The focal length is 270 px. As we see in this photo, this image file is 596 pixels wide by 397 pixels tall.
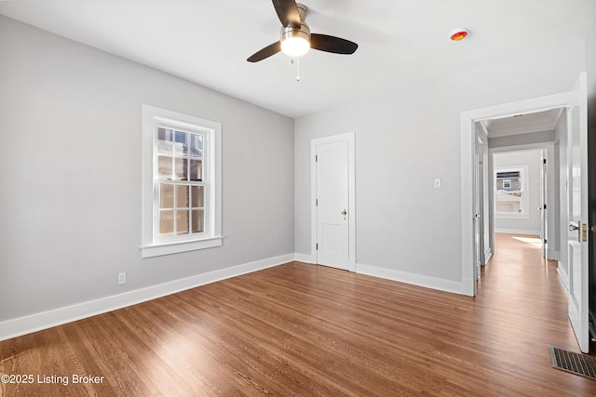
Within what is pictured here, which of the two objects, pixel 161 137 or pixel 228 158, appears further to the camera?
pixel 228 158

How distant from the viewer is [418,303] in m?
3.05

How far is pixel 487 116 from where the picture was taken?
3156 millimetres

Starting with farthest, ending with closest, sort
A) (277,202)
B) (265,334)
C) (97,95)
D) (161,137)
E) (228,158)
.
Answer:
1. (277,202)
2. (228,158)
3. (161,137)
4. (97,95)
5. (265,334)

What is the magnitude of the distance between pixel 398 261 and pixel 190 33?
149 inches

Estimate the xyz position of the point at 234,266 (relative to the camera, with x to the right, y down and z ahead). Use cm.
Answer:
(-101, 108, 421)

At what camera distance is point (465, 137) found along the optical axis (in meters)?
3.32

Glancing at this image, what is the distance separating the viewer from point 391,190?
3.97m

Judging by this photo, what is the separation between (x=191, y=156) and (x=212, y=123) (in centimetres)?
59

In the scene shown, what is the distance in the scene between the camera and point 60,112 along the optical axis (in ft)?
8.58

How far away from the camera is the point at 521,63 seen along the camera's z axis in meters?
2.96

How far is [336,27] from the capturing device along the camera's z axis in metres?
2.47

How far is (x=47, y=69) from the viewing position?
8.39 feet

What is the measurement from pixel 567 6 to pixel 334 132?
116 inches

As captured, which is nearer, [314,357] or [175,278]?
[314,357]

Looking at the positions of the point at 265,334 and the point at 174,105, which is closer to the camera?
the point at 265,334

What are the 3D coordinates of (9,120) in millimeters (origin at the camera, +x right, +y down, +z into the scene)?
(-2548, -691, 2352)

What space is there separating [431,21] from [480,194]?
3.29 meters

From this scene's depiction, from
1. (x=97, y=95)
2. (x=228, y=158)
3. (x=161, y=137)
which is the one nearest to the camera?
(x=97, y=95)

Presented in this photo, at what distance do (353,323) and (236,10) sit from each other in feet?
9.87

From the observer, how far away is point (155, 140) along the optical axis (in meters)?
3.31

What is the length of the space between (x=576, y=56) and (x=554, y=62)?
6.7 inches

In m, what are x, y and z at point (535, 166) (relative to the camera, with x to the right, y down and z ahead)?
(7.55, -1.01, 8.45)
